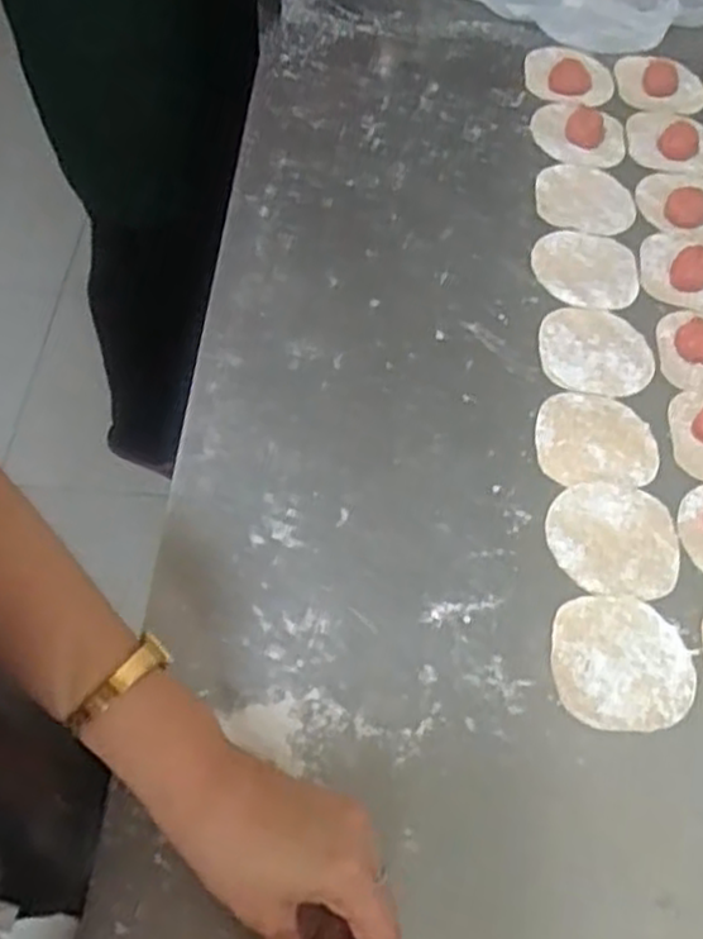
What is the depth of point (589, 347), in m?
0.65
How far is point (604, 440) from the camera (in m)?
0.61
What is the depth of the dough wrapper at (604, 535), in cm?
56.5
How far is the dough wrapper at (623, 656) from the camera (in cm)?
52.1
